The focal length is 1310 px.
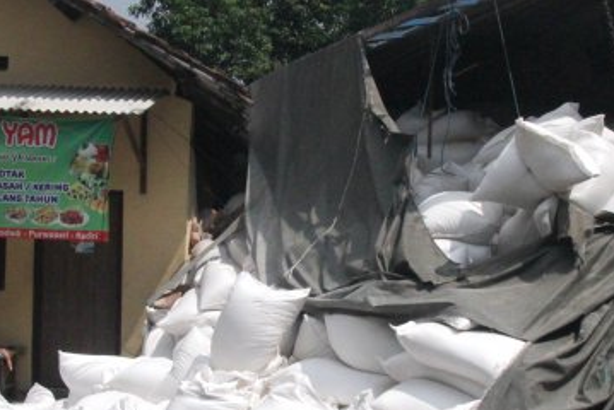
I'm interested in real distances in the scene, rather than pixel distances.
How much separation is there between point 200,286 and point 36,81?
284 centimetres

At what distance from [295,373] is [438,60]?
11.6 feet

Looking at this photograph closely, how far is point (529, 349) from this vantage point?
6.55m

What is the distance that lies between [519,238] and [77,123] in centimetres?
412

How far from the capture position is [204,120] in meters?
11.3

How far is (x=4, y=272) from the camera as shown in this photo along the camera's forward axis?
11.0m

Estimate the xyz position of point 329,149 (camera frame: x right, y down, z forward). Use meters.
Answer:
(0.15, -0.38, 9.01)

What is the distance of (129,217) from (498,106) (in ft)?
10.4

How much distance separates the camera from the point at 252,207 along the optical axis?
9.74 meters

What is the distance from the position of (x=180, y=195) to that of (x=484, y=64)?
2705 mm

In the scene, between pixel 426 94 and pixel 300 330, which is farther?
pixel 426 94

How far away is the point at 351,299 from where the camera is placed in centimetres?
744

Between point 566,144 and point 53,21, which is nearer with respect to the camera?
point 566,144

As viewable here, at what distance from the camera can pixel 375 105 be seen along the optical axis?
8.33 m

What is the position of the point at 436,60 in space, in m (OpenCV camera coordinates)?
(0.96, -1.07, 9.78)

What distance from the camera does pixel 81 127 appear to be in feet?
33.6

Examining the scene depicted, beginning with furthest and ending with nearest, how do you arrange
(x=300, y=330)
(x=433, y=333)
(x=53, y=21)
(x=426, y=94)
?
(x=53, y=21) > (x=426, y=94) > (x=300, y=330) > (x=433, y=333)

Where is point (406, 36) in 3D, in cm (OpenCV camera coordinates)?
(68, -116, 916)

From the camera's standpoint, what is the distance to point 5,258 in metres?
11.0

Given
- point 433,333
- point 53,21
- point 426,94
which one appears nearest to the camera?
point 433,333

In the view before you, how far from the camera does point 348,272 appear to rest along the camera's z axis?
8.11 m

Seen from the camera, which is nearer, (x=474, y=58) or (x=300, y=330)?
(x=300, y=330)

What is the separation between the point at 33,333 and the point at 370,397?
5.01 meters
